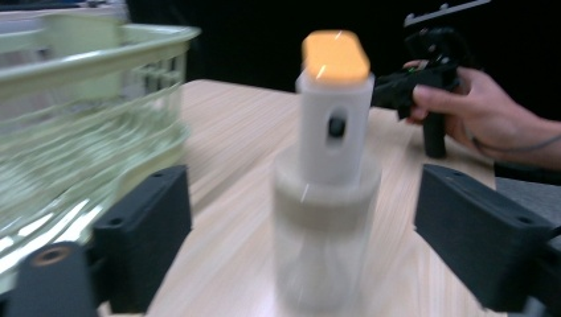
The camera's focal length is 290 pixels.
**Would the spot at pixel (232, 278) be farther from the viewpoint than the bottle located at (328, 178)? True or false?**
true

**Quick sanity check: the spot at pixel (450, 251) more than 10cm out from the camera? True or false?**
false

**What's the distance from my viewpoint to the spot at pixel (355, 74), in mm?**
114mm

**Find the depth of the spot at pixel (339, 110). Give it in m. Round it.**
0.12m

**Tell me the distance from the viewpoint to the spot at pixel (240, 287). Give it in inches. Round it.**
8in

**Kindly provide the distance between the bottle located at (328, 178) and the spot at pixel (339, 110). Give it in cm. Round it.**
3cm

